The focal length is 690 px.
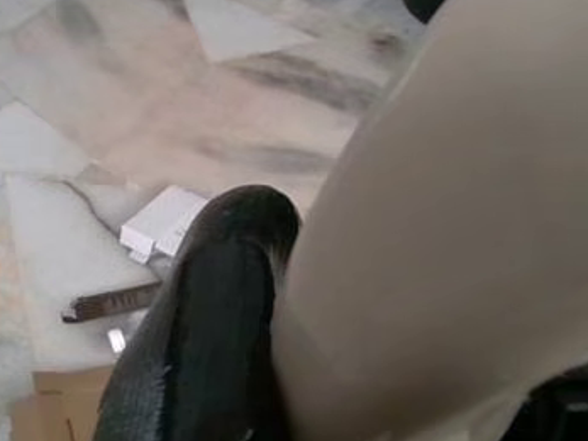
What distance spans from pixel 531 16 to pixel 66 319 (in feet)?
2.692

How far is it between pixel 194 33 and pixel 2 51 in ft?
1.012

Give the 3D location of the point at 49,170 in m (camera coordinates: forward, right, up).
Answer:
(0.946, -0.339, 0.070)

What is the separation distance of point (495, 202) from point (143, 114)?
100.7 cm

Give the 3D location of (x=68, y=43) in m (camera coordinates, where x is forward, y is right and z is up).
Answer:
(1.105, -0.365, 0.287)

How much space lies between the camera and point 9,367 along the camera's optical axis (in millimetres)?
775

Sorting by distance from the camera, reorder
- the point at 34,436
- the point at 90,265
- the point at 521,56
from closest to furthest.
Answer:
1. the point at 521,56
2. the point at 34,436
3. the point at 90,265

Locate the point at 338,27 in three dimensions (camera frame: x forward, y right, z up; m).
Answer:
(1.223, 0.077, 0.340)

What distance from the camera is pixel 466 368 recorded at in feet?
0.262

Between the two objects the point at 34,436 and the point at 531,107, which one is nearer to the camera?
the point at 531,107

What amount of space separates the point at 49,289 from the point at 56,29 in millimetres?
495

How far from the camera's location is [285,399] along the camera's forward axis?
0.076 meters

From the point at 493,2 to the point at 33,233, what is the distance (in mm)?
894

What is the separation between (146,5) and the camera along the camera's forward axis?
119.1cm

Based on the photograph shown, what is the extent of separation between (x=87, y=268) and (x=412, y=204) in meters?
0.837

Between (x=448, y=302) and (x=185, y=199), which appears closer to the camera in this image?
(x=448, y=302)

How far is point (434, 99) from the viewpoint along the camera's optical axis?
70 mm

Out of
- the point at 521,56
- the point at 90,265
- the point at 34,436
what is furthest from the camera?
the point at 90,265

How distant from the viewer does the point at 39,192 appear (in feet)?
3.026

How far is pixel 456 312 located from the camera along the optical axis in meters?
0.076

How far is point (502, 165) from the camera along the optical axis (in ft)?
0.220

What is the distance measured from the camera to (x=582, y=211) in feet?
0.216
